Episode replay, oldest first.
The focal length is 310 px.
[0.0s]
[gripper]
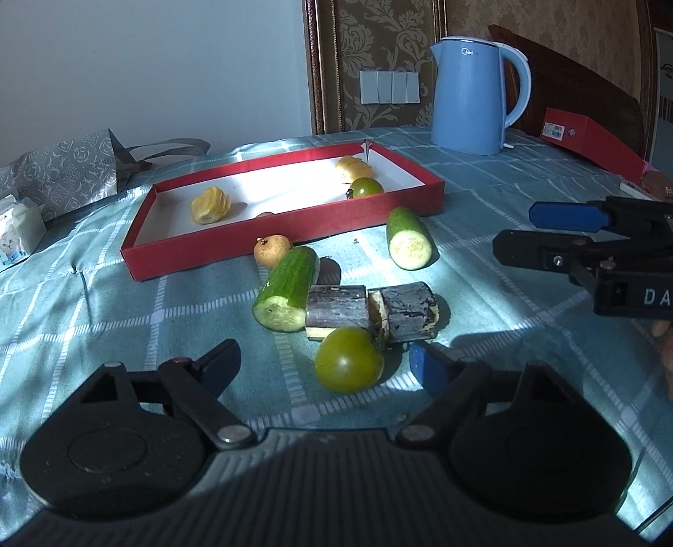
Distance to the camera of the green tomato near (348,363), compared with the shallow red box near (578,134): closer.
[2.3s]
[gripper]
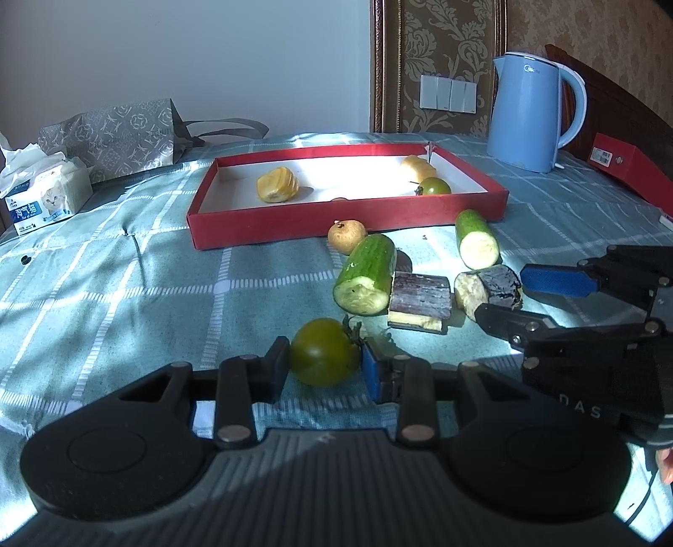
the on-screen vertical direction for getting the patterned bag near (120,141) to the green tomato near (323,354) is down
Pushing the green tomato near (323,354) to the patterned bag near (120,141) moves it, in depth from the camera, farther
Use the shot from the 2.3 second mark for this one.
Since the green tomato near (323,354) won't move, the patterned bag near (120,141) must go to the right in the image to meet it.
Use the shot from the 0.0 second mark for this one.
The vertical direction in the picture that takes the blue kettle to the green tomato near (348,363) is down.
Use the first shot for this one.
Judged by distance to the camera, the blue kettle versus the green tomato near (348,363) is farther.
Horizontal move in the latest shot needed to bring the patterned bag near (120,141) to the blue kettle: right.
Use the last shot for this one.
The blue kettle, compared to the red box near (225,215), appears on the right side in the image.
